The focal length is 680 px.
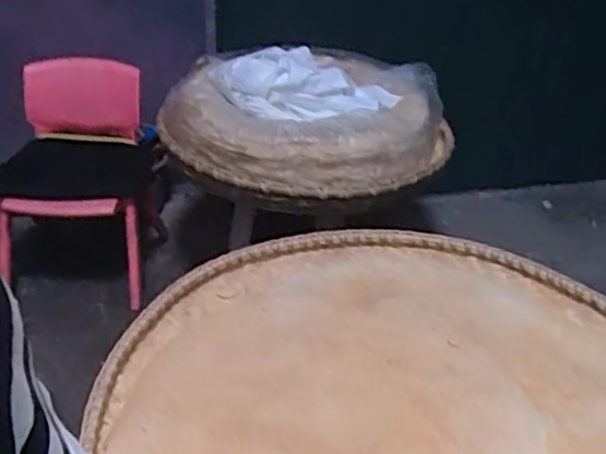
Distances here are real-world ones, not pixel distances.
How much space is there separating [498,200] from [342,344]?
3.897ft

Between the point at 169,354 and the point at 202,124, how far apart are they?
2.097ft

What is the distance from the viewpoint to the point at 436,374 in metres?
0.952

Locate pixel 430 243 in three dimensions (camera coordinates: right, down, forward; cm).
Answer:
(22.3, 3.0, 119.4)

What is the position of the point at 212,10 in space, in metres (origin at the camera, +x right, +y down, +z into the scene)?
(-0.305, -0.730, 2.311)

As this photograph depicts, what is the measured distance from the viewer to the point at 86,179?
1.914 meters

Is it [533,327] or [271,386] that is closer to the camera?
[271,386]

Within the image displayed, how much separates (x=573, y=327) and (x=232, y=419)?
0.532 meters

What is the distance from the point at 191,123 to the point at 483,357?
0.846m

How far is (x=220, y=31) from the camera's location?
2340mm

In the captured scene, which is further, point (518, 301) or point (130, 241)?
point (130, 241)

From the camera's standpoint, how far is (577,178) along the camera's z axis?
2056mm

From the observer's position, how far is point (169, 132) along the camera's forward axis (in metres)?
1.548

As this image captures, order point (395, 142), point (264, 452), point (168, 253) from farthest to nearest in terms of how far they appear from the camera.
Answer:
point (168, 253)
point (395, 142)
point (264, 452)

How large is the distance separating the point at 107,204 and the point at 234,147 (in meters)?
0.446

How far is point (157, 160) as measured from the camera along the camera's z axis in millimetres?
2094

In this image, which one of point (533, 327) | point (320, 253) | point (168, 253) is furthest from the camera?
point (168, 253)

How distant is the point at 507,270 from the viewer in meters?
1.132

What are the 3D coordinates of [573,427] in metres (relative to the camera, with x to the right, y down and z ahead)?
(0.354, 0.262, 0.890)

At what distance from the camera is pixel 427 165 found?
136.2 cm

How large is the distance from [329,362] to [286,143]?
0.521 metres

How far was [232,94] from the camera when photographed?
5.273ft

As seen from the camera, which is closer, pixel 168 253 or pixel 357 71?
pixel 357 71
